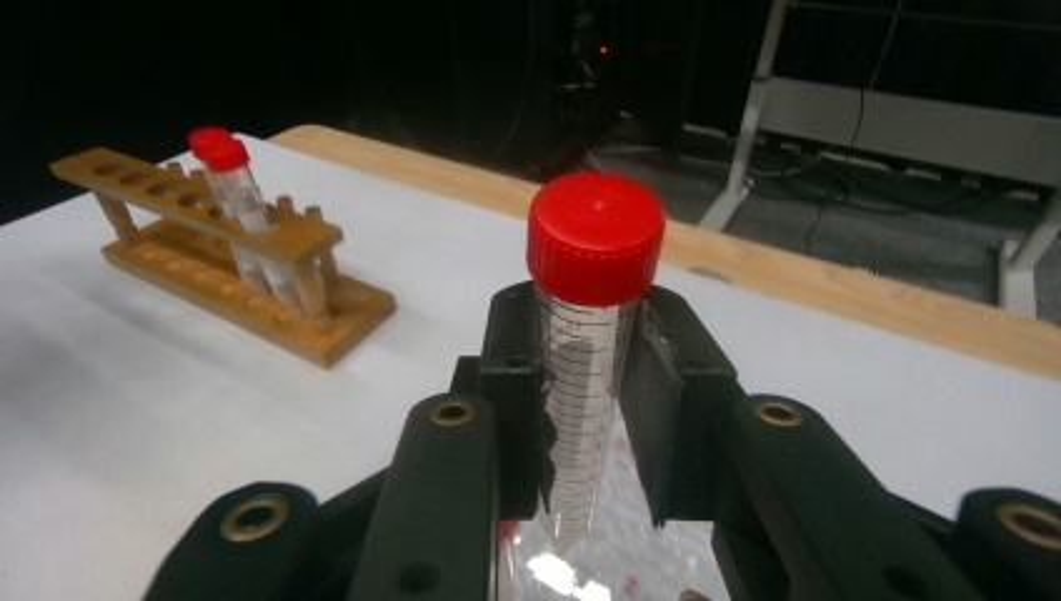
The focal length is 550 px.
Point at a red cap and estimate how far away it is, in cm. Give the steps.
Pixel: (599, 219)
Edges: (529, 239), (661, 239)
Span in pixels = 661 − 529 = 132 px
True span ≈ 1.7 cm
Depth = focal length × true span / span in pixels = 550 × 1.7 / 132 = 7.1 cm
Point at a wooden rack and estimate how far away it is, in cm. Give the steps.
Pixel: (173, 254)
Edges: (62, 160), (383, 318)
Span in pixels = √((383 − 62)² + (318 − 160)²) = 358 px
True span ≈ 25.5 cm
Depth = focal length × true span / span in pixels = 550 × 25.5 / 358 = 39.2 cm
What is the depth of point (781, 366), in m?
0.34
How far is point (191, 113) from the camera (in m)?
1.28
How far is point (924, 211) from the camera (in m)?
1.67
